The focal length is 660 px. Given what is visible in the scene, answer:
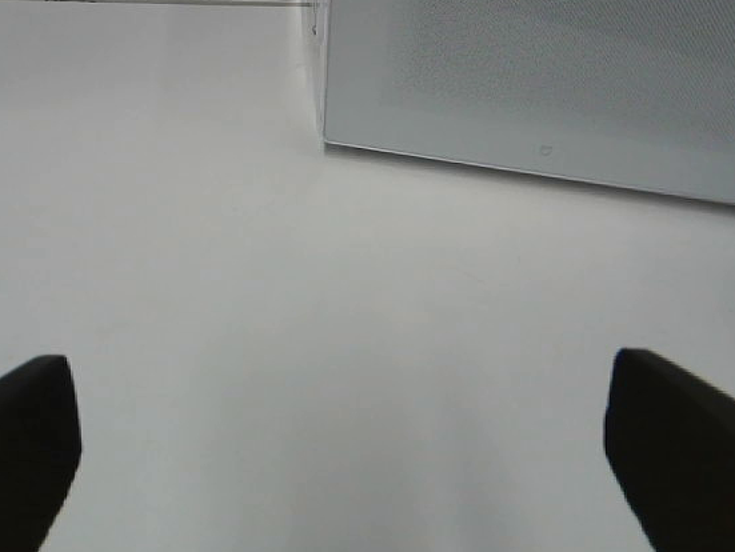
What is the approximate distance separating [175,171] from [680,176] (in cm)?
39.5

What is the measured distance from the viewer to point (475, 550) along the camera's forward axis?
355mm

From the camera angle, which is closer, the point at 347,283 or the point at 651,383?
the point at 651,383

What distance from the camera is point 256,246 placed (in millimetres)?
472

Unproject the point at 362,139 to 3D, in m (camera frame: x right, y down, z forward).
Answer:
(-0.004, -0.110, 0.521)

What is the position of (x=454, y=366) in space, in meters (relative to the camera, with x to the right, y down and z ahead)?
(0.054, 0.056, 0.422)

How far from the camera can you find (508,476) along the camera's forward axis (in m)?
0.380

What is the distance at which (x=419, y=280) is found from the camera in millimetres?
462

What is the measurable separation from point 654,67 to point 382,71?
0.605 ft

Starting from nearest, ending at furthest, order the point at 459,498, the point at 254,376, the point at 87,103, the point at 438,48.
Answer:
1. the point at 459,498
2. the point at 254,376
3. the point at 438,48
4. the point at 87,103

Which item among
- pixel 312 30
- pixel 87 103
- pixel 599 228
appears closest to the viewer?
pixel 599 228

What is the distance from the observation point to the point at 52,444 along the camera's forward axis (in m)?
0.110

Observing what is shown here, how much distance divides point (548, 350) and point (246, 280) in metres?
0.206

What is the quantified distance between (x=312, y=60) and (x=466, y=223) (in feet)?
0.794

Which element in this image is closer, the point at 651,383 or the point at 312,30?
the point at 651,383

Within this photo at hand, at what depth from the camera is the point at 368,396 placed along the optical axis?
40.4cm

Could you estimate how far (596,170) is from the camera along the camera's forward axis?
520mm

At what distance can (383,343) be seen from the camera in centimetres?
42.8

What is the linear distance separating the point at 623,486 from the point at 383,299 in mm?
331

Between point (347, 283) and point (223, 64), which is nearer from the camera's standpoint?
point (347, 283)

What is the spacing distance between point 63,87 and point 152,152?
4.96 inches

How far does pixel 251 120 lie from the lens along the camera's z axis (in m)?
0.558

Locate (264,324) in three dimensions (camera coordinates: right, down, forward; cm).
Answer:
(-6.7, 3.2, 43.1)
